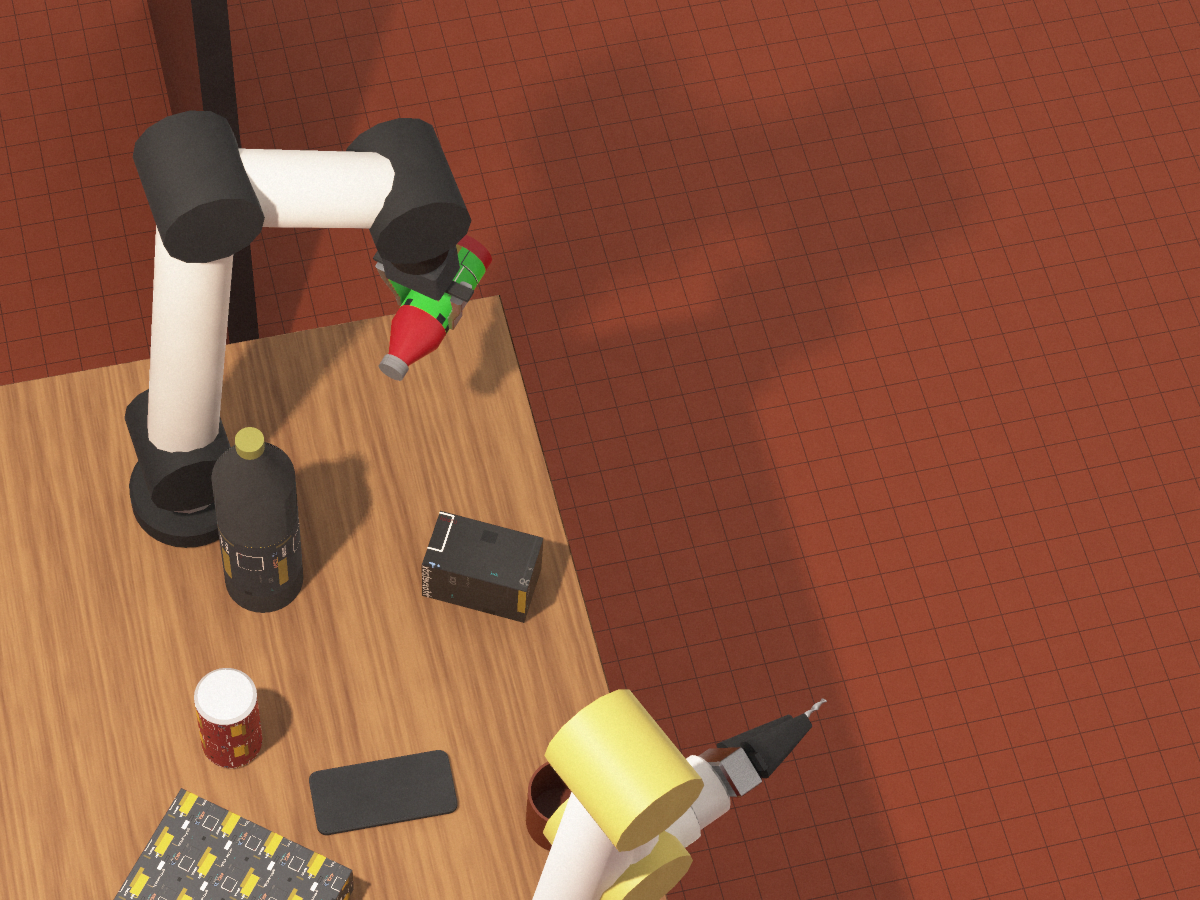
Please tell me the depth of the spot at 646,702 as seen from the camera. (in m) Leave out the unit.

4.12

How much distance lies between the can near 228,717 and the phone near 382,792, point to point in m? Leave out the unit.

0.20

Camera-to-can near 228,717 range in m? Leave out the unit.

2.99

